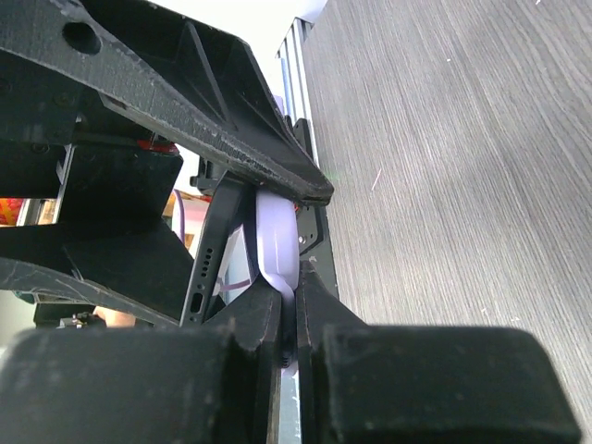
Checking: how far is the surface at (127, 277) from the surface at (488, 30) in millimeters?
approximately 296 millimetres
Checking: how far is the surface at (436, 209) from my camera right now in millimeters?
approximately 297 millimetres
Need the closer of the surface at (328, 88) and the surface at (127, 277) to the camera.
the surface at (127, 277)
